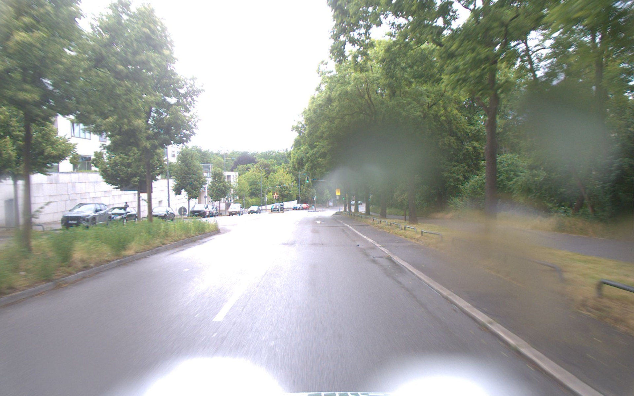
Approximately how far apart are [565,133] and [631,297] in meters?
16.2

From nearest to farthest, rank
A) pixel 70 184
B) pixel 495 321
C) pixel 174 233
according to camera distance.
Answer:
pixel 495 321
pixel 174 233
pixel 70 184

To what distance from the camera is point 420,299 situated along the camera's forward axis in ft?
27.1

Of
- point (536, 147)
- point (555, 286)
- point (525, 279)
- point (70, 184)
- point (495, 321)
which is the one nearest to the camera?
point (495, 321)

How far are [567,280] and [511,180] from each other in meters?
22.0

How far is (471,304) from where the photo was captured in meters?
7.53

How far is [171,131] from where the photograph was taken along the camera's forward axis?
18987 millimetres

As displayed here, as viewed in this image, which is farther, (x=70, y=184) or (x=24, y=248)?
(x=70, y=184)

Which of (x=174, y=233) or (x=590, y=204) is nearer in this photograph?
(x=174, y=233)

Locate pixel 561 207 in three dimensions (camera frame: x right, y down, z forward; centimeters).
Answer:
(1256, 62, 2795)

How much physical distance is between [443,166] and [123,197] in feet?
125

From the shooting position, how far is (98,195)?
53.2 m

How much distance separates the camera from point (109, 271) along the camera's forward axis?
1154cm

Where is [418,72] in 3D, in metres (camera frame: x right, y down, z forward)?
(2.88, -3.50, 15.99)

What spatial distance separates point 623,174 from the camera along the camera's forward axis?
56.9ft

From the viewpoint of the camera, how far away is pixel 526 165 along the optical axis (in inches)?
949

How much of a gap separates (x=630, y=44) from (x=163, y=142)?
15.1 m

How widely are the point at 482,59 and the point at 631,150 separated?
11.6m

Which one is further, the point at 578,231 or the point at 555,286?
the point at 578,231

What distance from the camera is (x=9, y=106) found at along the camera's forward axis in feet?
36.9

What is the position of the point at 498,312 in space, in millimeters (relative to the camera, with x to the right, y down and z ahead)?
(2317, 1471, 7022)

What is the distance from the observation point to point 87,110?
1287 cm

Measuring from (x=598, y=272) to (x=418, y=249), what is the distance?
23.0 feet
